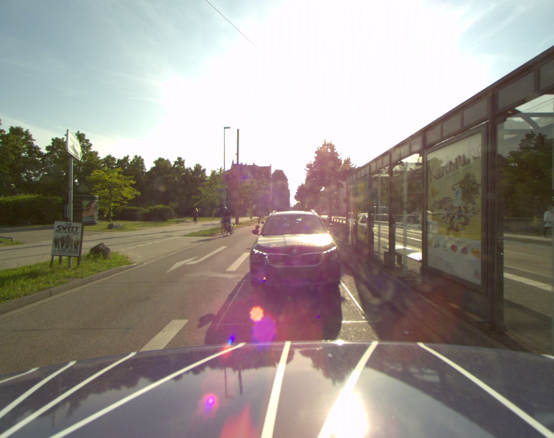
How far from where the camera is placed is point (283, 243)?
5.19 m

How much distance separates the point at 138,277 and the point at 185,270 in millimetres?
1176

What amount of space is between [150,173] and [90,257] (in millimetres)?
47780

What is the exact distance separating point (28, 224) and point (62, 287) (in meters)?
24.7

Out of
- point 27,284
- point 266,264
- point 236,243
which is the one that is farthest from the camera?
point 236,243

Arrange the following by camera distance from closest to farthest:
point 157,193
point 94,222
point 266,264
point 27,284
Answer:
1. point 266,264
2. point 27,284
3. point 94,222
4. point 157,193

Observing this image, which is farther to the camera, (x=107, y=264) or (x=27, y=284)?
(x=107, y=264)

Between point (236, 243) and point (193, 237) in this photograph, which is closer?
point (236, 243)

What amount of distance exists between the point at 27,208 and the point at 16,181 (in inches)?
706

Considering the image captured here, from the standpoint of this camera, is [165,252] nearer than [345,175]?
Yes

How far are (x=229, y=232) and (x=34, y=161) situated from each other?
117 feet

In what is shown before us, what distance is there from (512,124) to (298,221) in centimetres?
420

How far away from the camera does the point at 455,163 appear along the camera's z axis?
3.13 meters

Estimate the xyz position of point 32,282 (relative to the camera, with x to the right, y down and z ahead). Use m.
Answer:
(-5.42, 1.41, 6.05)

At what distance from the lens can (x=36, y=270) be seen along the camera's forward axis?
7.04m

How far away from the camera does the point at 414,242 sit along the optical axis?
13747 mm

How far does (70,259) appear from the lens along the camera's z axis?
6.73 meters

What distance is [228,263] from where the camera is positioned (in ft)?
28.0

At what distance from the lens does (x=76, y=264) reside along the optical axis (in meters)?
7.69

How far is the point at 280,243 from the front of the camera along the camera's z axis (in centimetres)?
534

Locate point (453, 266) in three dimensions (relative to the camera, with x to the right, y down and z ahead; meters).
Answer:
(2.24, 0.60, 3.17)

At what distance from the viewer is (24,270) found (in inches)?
279

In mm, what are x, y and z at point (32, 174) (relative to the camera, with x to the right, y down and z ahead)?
(-35838, -6661, 39677)
